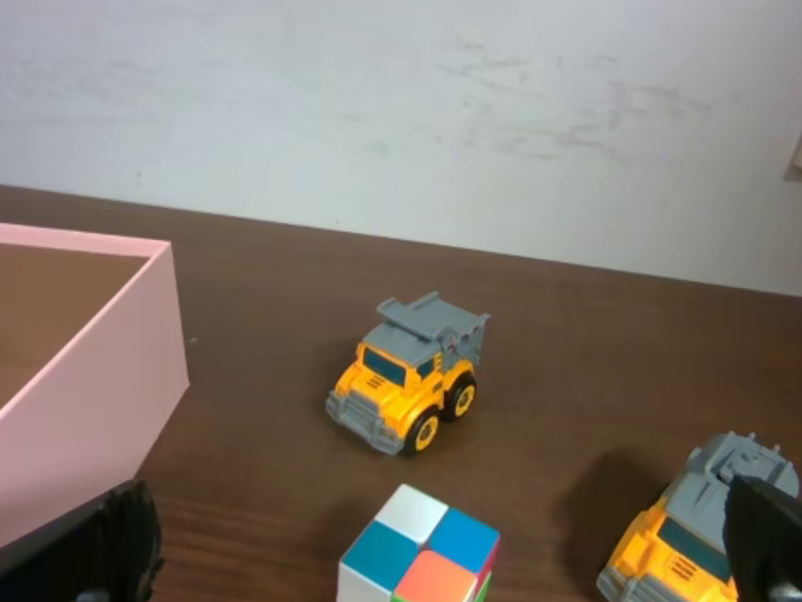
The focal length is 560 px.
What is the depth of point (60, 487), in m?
0.229
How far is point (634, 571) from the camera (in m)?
0.245
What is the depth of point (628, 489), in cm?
33.3
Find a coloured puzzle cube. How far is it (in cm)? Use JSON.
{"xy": [418, 559], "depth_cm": 22.1}
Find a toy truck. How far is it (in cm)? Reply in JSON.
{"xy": [406, 386], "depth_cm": 31.8}
